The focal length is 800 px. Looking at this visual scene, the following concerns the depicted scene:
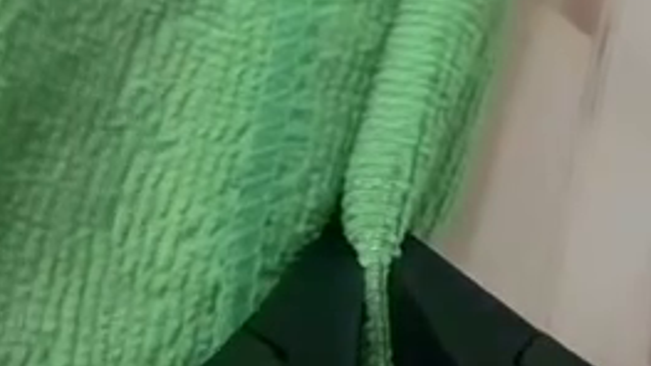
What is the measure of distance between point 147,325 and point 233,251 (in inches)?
0.58

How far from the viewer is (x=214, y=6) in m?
0.113

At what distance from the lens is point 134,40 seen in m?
0.107

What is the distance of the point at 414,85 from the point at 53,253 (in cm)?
5.4

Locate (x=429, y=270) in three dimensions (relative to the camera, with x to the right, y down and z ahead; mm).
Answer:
(12, 10, 92)

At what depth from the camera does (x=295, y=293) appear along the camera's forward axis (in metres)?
0.085

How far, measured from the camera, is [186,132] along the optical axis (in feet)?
0.361

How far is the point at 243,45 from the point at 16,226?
0.130 feet

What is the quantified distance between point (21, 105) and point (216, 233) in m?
0.031

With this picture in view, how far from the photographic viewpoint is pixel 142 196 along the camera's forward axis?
0.107 meters

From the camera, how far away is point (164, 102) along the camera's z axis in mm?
109

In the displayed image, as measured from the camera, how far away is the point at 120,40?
0.346 feet

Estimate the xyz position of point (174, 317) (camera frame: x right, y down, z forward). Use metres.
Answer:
(-0.020, 0.017, 0.105)

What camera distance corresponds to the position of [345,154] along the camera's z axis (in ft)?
0.368

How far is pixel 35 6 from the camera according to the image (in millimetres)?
95

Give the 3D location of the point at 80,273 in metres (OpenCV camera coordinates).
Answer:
(-0.031, 0.011, 0.103)
